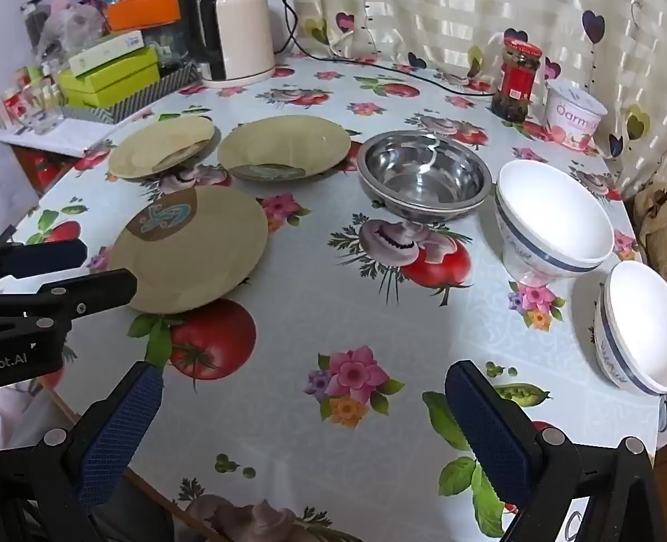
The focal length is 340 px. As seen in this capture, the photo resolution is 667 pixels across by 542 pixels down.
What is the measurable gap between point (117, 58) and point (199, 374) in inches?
23.52

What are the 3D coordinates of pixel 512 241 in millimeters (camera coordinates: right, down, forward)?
(130, -20, 220)

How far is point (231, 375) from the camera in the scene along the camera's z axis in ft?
0.686

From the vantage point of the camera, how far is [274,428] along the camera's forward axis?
0.188 meters

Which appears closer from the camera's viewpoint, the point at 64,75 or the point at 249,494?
the point at 249,494

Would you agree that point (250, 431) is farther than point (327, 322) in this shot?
No

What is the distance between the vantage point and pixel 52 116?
512 mm

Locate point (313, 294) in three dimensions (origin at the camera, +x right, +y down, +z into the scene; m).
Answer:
(-0.014, 0.018, 0.251)

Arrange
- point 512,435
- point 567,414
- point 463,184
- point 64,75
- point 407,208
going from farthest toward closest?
1. point 64,75
2. point 463,184
3. point 407,208
4. point 567,414
5. point 512,435

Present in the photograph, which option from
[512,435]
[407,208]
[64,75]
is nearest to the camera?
[512,435]

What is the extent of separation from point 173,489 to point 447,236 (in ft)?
0.943

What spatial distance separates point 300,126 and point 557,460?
409 millimetres

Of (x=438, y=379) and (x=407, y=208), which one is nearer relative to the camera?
(x=438, y=379)

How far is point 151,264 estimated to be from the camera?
0.864ft

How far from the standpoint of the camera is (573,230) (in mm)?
233

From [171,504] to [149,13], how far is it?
818 millimetres

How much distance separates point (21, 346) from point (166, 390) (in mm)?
137

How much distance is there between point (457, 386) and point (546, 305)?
200 millimetres

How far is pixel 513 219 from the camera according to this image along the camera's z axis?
0.207m

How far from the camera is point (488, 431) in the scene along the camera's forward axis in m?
0.079

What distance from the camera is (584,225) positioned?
227mm

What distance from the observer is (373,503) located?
0.523ft

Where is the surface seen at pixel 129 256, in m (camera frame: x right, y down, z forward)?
(-0.181, -0.013, 0.263)
